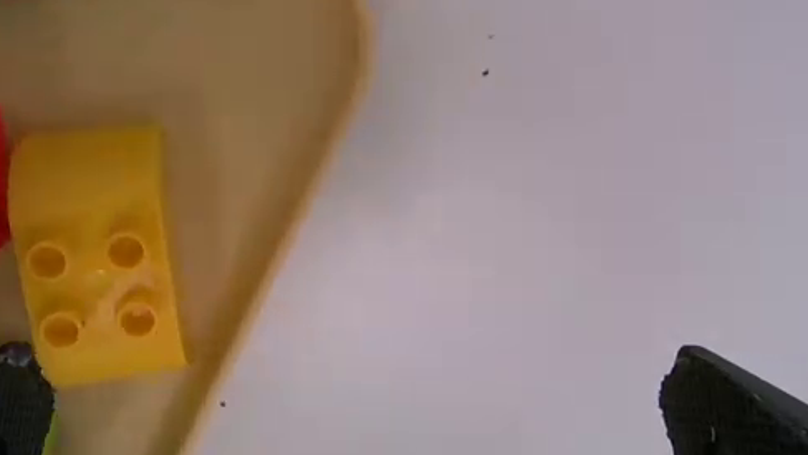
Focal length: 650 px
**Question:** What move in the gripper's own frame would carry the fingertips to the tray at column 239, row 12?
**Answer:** 0.027 meters left, 0.034 meters up and 0.083 meters forward in the gripper frame.

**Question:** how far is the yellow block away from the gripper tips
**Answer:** 0.072 meters from the fingertips.

